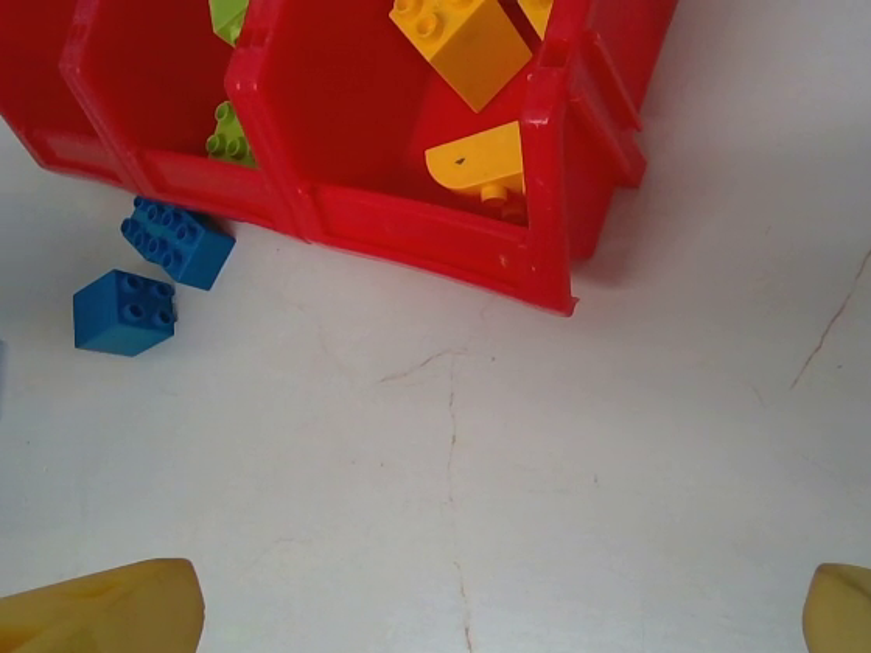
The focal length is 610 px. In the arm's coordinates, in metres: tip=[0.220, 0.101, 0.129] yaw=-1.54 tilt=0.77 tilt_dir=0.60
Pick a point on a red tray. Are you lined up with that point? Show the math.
Red tray: pixel (339, 104)
Where the gripper would land if it went straight down: (670, 530)
Gap right in the picture ≈ -0.107 m
Gap up in the picture ≈ 0.154 m
Picture right, in the arm's axes = (cos(yaw), sin(yaw)) = (cos(-1.54), sin(-1.54)) = (0.031, -1.000)
Picture up, in the arm's axes = (-sin(yaw), cos(yaw)) = (1.000, 0.031)
Move = gap right × picture right + gap up × picture up = -0.107 × (0.031, -1.000) + 0.154 × (1.000, 0.031) = (0.151, 0.112) m
New position = tip + move = (0.220, 0.101) + (0.151, 0.112) = (0.371, 0.213) m
Distance to move = √(0.151² + 0.112²) = 0.188 m
Lined up (within 0.02 m)? 0.188 ≥ 0.02, so no
